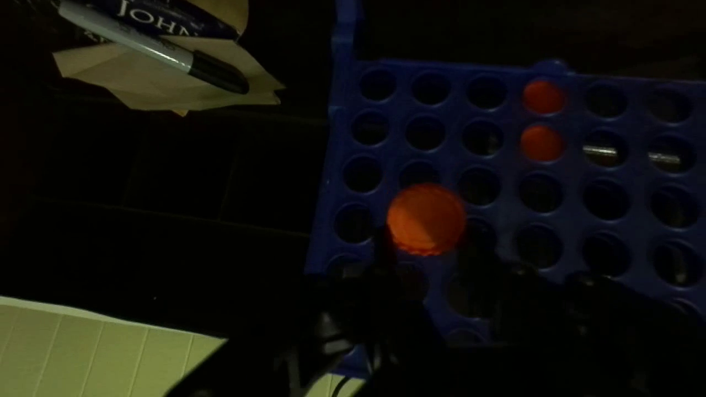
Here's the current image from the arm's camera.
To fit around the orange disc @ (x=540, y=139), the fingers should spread 2.4 cm.
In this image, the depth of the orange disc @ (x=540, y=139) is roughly 23.6 cm.
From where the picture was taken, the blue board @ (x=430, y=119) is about 25.1 cm away.
